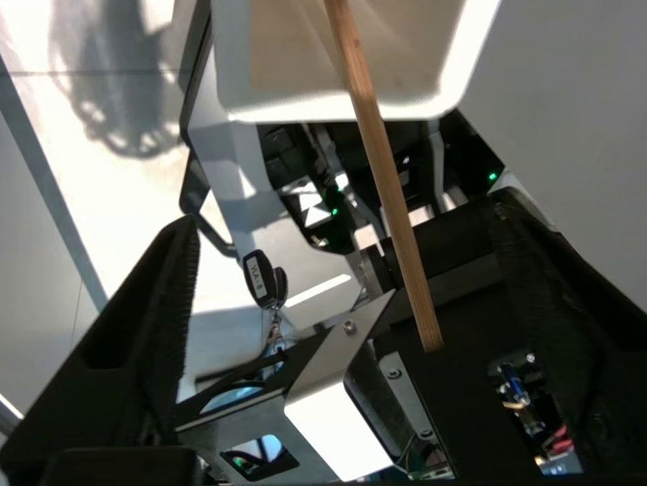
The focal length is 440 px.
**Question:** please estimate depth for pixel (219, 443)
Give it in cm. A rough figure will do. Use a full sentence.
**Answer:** Pixel (219, 443) has a depth from the camera of 37 cm.

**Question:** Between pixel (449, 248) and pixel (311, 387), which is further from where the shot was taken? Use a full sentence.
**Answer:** Between pixel (449, 248) and pixel (311, 387), the one that lies farther from the camera is pixel (449, 248).

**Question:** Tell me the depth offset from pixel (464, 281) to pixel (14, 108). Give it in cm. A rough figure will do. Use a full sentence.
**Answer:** Along the optical axis, pixel (14, 108) is offset behind pixel (464, 281) by 31 cm.

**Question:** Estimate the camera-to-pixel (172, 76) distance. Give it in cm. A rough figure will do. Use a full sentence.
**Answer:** In this image, the depth of pixel (172, 76) is roughly 70 cm.

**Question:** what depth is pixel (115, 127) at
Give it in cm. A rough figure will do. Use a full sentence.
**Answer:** From the lens, pixel (115, 127) is about 73 cm away.

